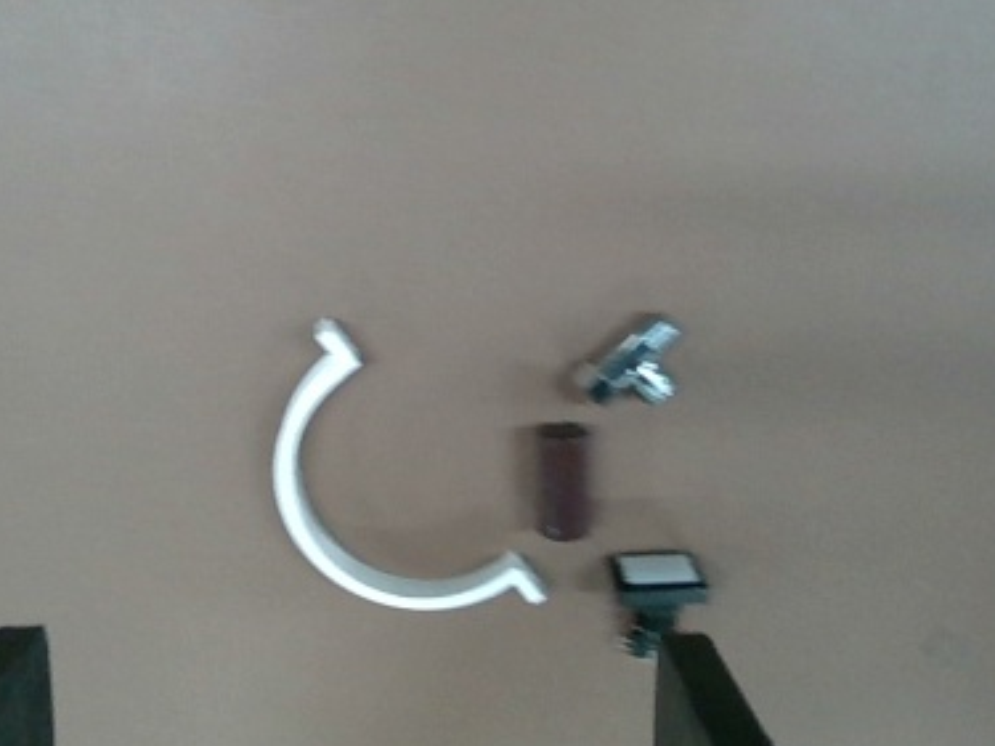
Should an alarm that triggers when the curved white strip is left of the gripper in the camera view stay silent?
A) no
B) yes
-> B
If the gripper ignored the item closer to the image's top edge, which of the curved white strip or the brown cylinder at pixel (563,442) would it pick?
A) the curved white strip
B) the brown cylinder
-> A
